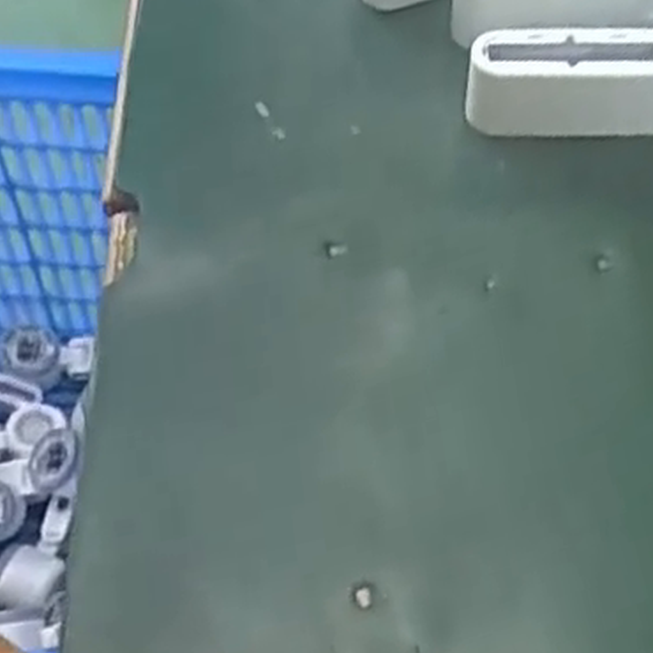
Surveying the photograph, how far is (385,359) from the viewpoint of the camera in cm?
40.3

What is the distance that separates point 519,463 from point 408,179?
4.93 inches

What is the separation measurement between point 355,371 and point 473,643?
10.1 cm

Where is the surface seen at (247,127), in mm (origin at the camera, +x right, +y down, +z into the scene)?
(-31, -78, 452)

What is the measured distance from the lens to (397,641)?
1.167 feet

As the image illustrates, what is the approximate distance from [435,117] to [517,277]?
8.2 centimetres

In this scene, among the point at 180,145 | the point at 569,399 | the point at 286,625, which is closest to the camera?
the point at 286,625

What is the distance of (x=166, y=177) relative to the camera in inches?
17.27

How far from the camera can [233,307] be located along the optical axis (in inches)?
16.13

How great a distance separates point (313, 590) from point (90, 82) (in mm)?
616

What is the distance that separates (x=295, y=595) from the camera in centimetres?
36.4

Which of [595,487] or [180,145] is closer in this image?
[595,487]

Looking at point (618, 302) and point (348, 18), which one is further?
point (348, 18)

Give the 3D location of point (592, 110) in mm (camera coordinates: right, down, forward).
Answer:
(105, -86, 445)

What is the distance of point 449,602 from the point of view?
363 mm

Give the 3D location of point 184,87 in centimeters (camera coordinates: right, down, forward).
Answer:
(-5.6, -9.6, 46.1)

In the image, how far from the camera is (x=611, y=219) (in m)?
0.440

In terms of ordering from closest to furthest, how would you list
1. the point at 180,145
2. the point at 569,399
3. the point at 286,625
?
the point at 286,625
the point at 569,399
the point at 180,145

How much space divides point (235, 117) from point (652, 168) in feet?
0.551

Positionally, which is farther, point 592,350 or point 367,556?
point 592,350

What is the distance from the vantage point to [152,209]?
0.435 meters

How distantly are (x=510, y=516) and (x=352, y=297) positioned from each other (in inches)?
3.87

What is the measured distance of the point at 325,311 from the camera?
1.355ft
